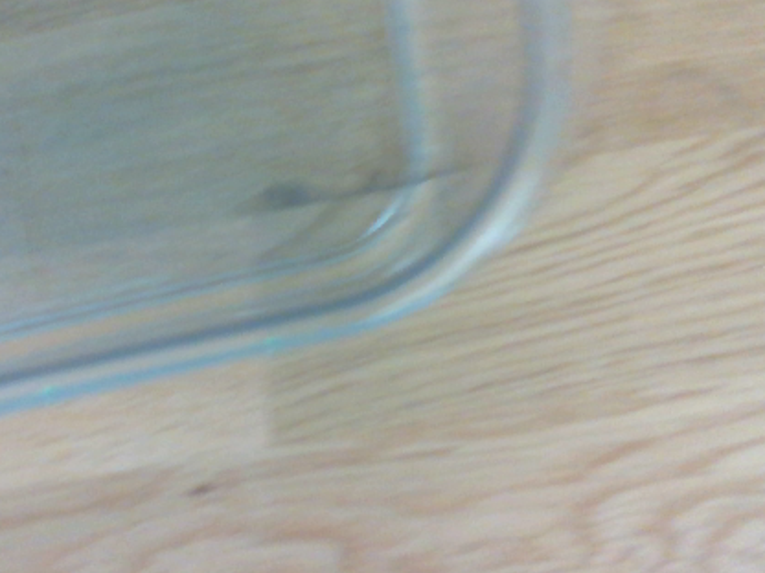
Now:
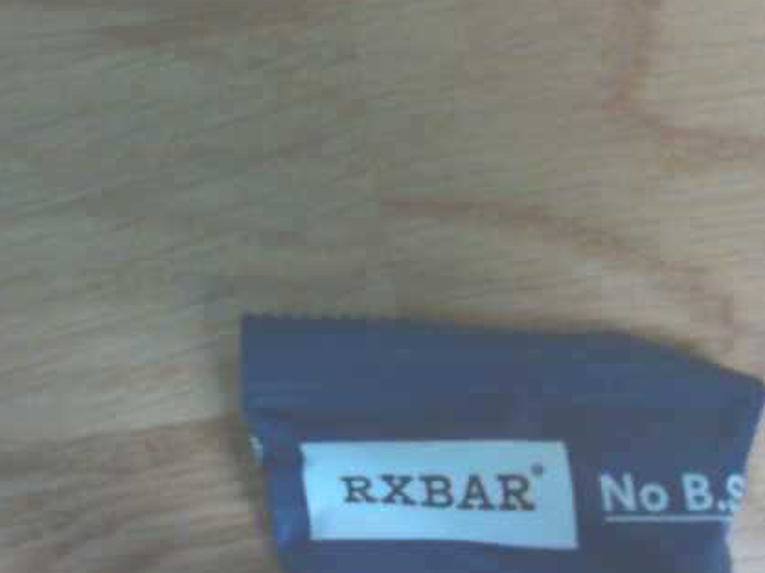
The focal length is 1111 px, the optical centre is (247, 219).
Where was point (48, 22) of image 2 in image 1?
out of view
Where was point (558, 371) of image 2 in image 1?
out of view
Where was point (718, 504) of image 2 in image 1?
out of view
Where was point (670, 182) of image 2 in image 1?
out of view
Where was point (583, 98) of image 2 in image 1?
out of view
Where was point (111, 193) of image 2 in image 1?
out of view
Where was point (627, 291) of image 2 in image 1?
out of view
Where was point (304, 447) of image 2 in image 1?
out of view
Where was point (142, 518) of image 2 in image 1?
out of view
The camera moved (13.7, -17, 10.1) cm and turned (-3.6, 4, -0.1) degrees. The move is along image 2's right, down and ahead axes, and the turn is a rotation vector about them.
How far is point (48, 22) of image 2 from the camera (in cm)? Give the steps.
Same point in image 1: out of view, so can't triangulate
Estimated depth ≈ 16.6 cm
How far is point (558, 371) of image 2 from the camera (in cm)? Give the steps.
Same point in image 1: out of view, so can't triangulate
Estimated depth ≈ 15.8 cm
